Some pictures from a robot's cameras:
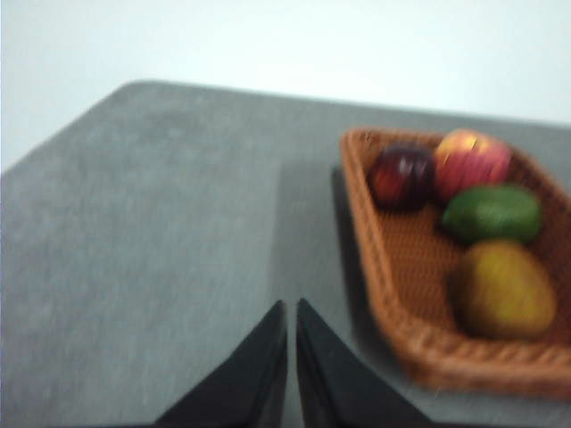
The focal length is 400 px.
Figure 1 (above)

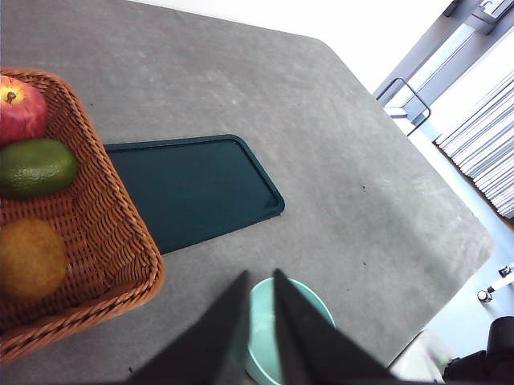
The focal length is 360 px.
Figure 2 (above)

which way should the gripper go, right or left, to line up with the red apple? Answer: left
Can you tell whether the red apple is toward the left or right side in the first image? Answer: right
